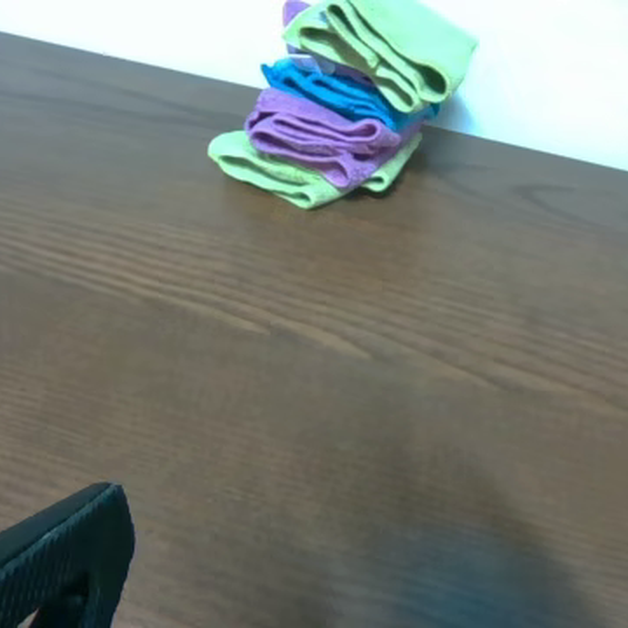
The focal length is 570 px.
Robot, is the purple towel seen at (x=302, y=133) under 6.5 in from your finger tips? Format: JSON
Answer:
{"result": false}
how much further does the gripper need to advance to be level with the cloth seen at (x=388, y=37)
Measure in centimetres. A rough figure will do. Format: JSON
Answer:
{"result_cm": 38}
